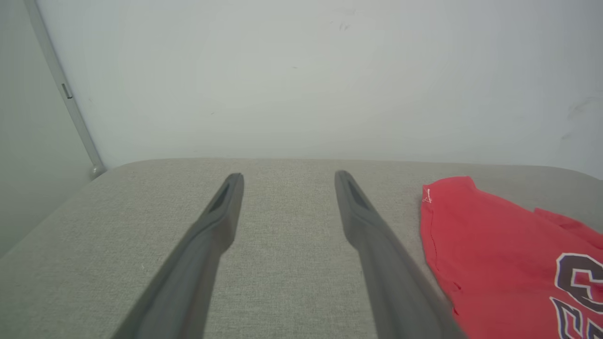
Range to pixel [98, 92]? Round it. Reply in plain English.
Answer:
I'd say 55 centimeters.
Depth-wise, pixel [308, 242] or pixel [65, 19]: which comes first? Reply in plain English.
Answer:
pixel [308, 242]
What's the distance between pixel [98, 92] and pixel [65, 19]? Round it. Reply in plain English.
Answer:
Looks like 16 centimeters.
